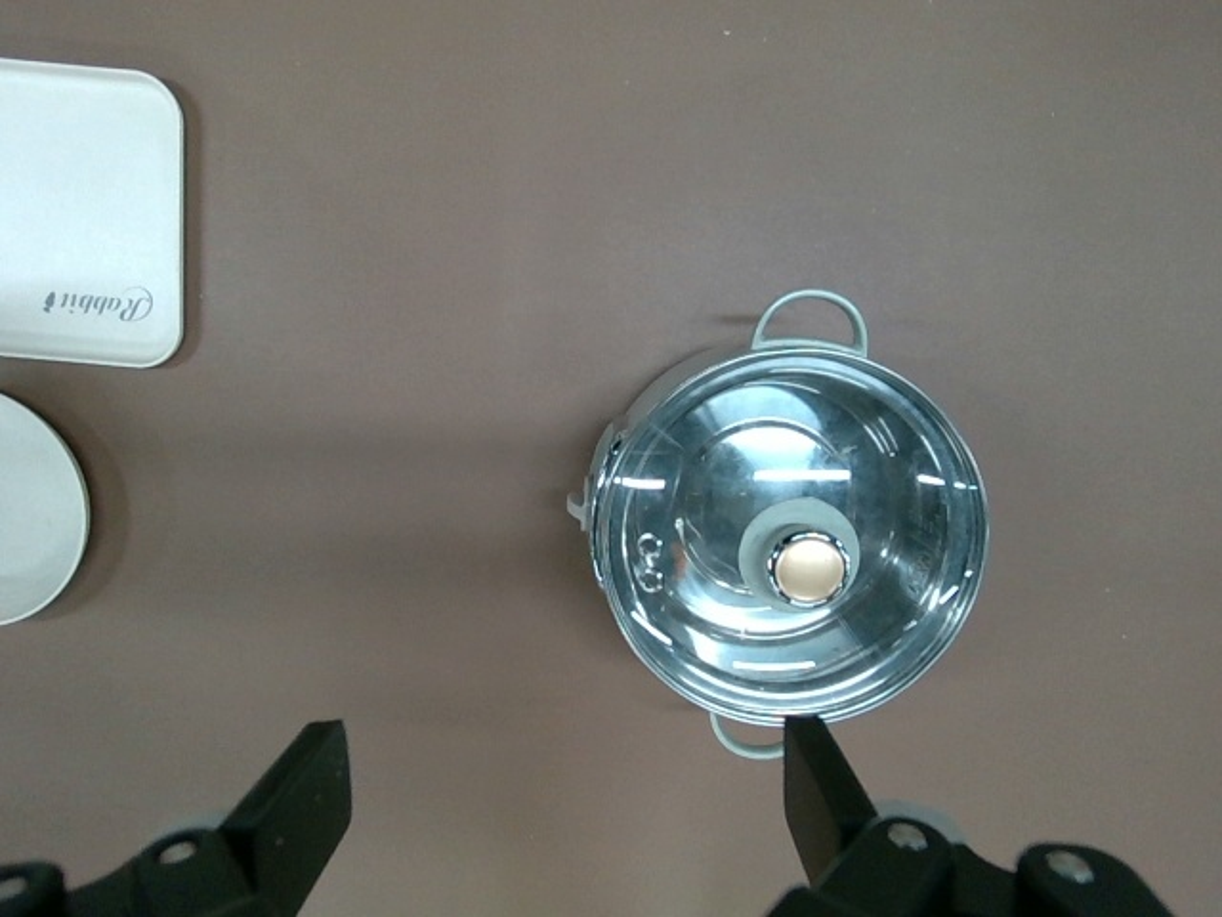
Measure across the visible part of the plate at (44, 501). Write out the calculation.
Real size: about 15.4 cm
Edges: (44, 423), (44, 606)
Apparent size = 606 - 423 = 183 px
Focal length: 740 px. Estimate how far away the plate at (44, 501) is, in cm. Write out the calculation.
Depth = focal length * real size / apparent size = 740 * 15.4 / 183 = 62.3 cm
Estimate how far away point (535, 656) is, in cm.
61.1
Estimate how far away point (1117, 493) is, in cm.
57.5
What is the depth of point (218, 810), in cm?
63.8
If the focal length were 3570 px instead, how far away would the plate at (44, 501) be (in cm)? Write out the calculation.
Depth = focal length * real size / apparent size = 3570 * 15.4 / 183 = 300.4 cm
